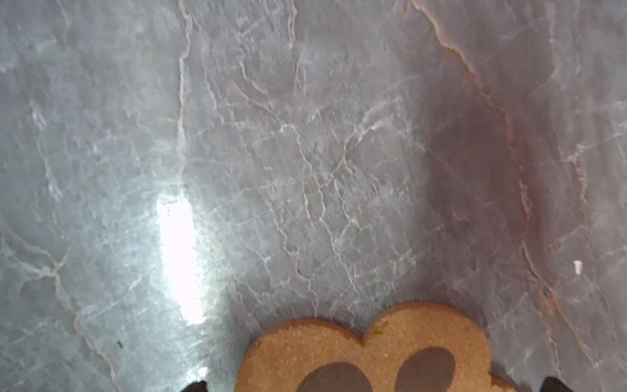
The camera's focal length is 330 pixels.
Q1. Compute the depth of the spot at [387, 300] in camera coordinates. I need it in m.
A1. 0.125 metres

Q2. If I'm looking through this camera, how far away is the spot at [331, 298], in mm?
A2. 125 millimetres

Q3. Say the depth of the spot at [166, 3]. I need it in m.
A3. 0.126 metres

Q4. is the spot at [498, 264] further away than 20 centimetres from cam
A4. no

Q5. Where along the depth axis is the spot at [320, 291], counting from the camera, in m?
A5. 0.125 metres

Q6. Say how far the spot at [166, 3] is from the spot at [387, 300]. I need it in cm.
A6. 12.5 centimetres

